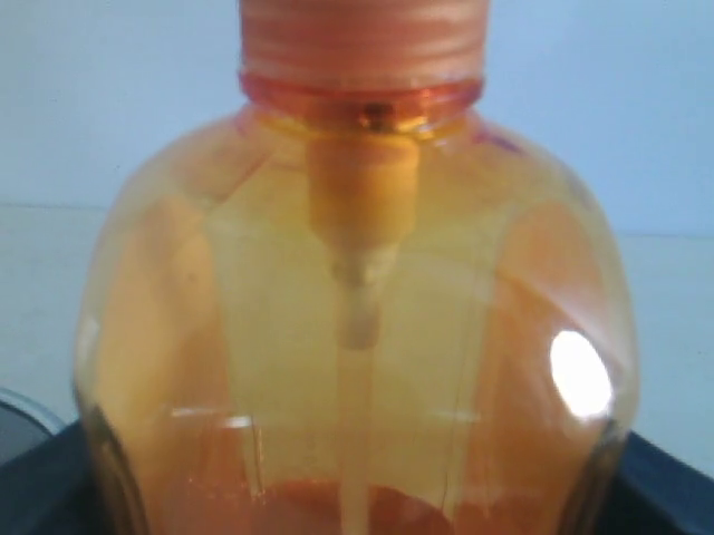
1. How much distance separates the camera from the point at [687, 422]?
The camera's distance to the point at [687, 422] comes out to 29.1 cm.
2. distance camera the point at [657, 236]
The distance from the camera to the point at [657, 236] is 47.7 cm.
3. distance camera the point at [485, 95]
Measured from the camera, the point at [485, 95] is 44.8 cm away.
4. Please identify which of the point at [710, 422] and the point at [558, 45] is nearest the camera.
Of the point at [558, 45] and the point at [710, 422], the one nearer the lens is the point at [710, 422].
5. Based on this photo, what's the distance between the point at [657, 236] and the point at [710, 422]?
The Euclidean distance from the point at [657, 236] to the point at [710, 422] measures 22.4 cm.
